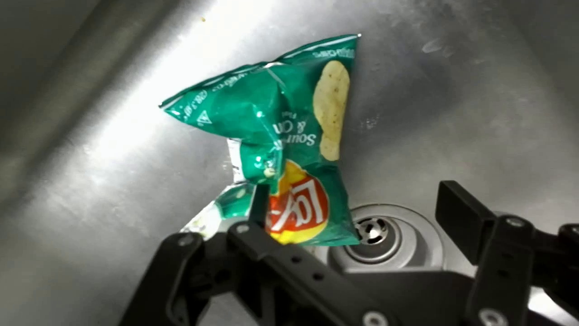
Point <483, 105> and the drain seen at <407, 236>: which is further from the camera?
The drain seen at <407, 236>.
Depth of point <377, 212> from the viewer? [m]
0.275 m.
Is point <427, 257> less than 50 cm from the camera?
Yes.
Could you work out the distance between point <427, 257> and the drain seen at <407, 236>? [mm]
26 mm.
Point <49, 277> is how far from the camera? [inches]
10.6 in.
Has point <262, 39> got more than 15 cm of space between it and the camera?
Yes.
